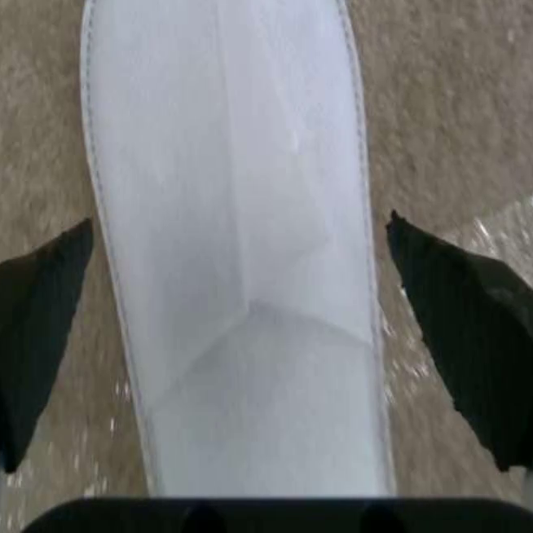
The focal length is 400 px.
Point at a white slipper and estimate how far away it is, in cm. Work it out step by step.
Location: (222, 95)
Edges: (104, 231), (368, 210)
Apparent span = sqrt((368 - 104)**2 + (231 - 210)**2) = 265 px
Real span ~ 11.5 cm
Distance from the camera = focal length * real span / apparent span = 400 * 11.5 / 265 = 17.4 cm
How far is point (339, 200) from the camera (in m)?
0.166
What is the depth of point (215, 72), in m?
0.168
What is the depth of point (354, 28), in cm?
19.0
